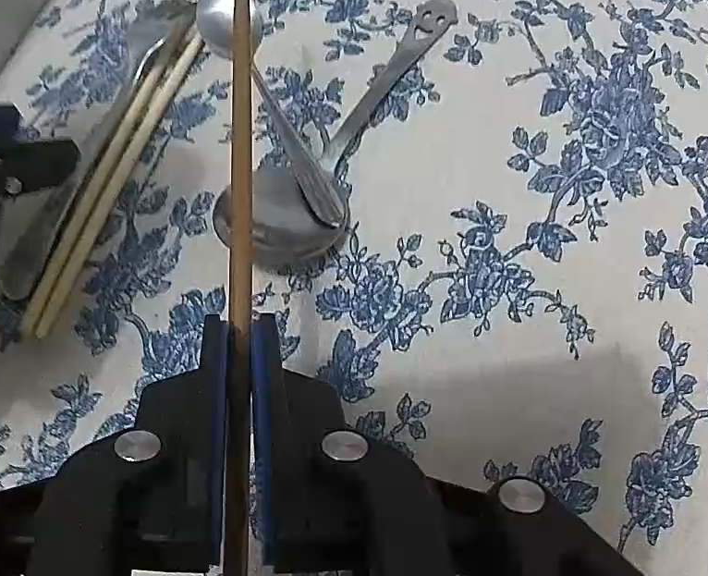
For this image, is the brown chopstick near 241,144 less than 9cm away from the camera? No.
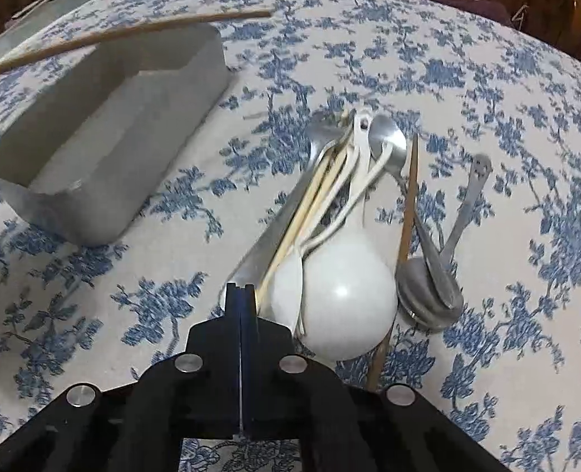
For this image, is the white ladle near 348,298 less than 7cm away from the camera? No.
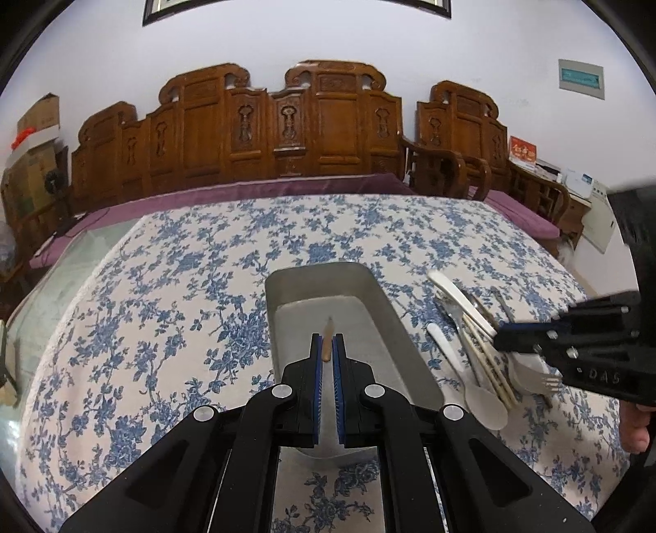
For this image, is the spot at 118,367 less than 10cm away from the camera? No.
